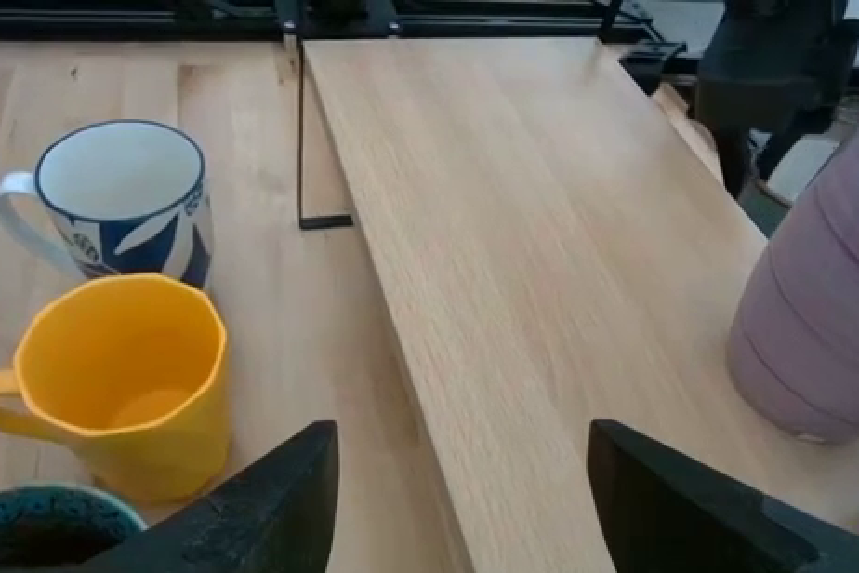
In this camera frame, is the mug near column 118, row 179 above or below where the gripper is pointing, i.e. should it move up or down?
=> up
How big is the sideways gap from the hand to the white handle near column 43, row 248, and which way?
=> 22.9cm to the left
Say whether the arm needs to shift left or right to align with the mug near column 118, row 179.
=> left
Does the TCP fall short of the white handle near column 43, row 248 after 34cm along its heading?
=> nope
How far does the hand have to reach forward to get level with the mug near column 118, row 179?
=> 26.5cm
